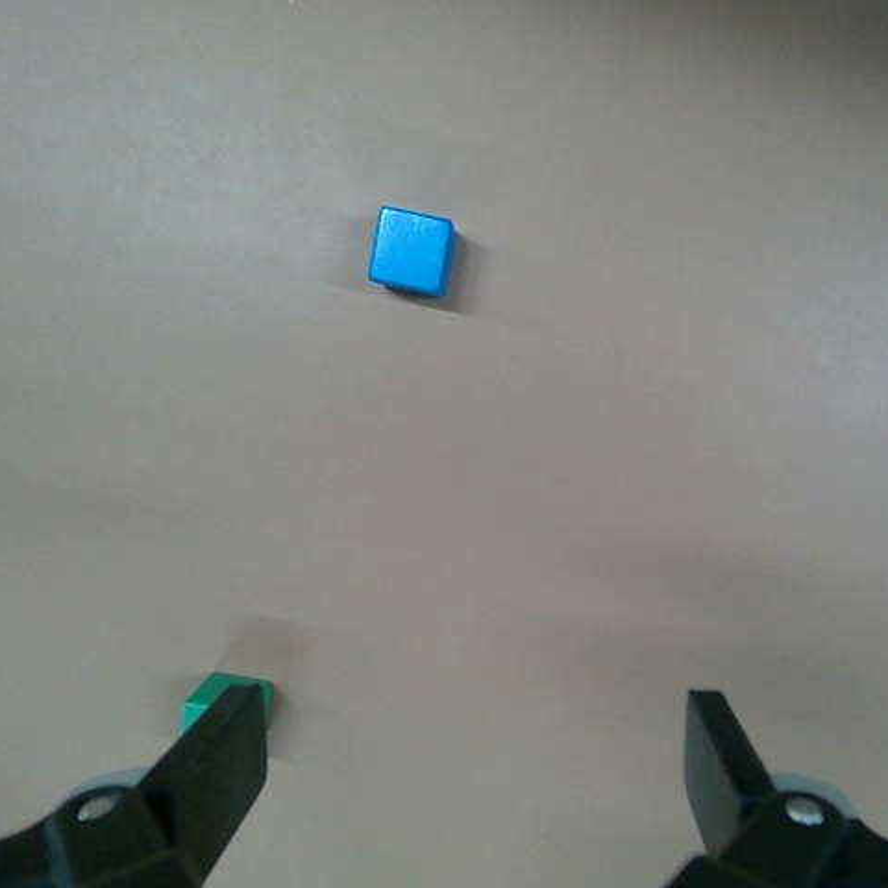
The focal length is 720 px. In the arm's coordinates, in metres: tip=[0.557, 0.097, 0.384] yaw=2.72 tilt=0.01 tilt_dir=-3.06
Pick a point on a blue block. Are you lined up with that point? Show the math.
Blue block: pixel (415, 252)
Spot straight below the gripper: (507, 468)
Gap right in the picture ≈ -0.060 m
Gap up in the picture ≈ 0.156 m
Picture right, in the arm's axes = (cos(yaw), sin(yaw)) = (cos(2.72), sin(2.72)) = (-0.912, 0.409)
Picture up, in the arm's axes = (-sin(yaw), cos(yaw)) = (-0.409, -0.912)
Move = gap right × picture right + gap up × picture up = -0.060 × (-0.912, 0.409) + 0.156 × (-0.409, -0.912) = (-0.009, -0.167) m
Target = tip + move = (0.557, 0.097) + (-0.009, -0.167) = (0.548, -0.070) m
Length of the move = √((-0.009)² + (-0.167)²) = 0.167 m
Lined up (within 0.02 m)? 0.167 ≥ 0.02, so no
